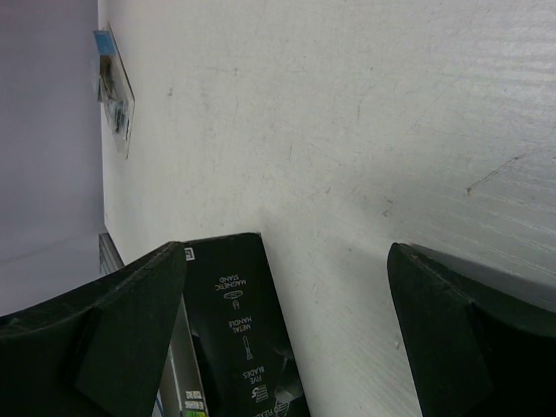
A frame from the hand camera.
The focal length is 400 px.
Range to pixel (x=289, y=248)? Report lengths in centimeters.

21.4 centimeters

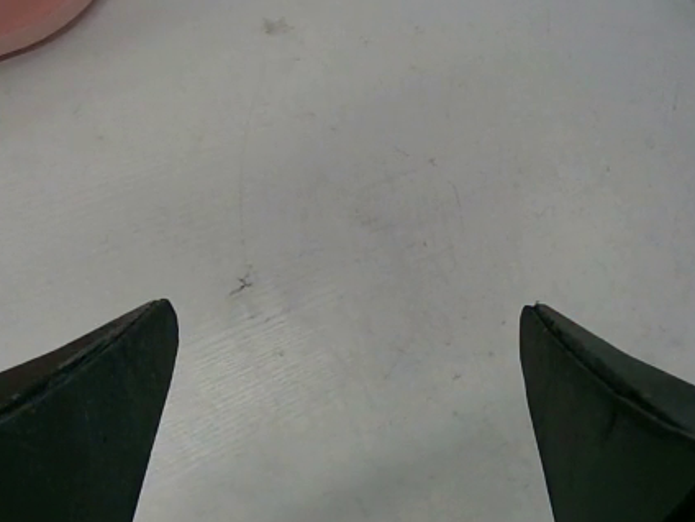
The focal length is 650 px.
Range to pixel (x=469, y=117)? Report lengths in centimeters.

40.9 centimeters

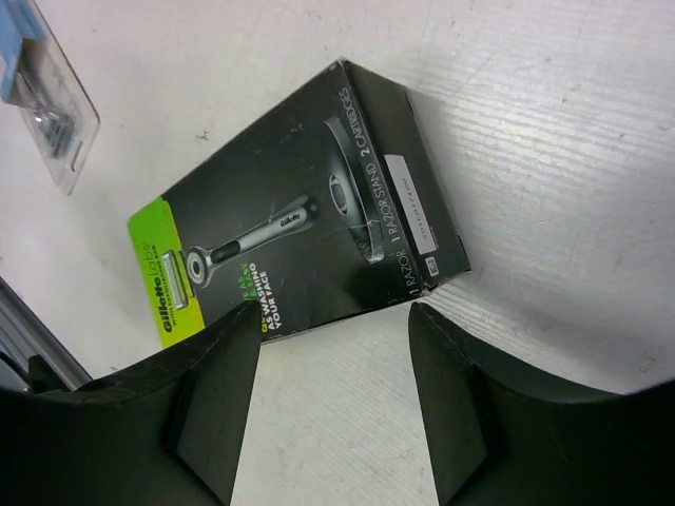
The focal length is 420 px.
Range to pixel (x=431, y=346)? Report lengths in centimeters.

11.1 centimeters

